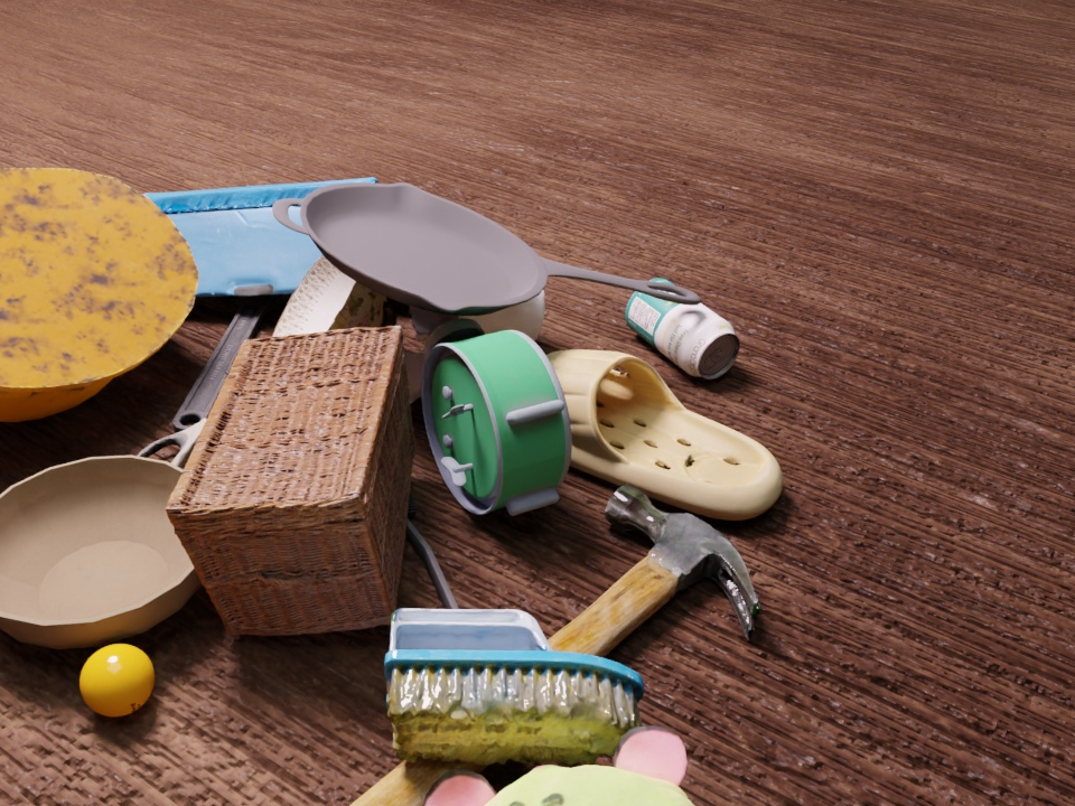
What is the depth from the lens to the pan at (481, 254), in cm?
80.7
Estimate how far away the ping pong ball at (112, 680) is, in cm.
58.0
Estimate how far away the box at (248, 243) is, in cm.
95.4
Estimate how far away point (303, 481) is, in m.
0.606
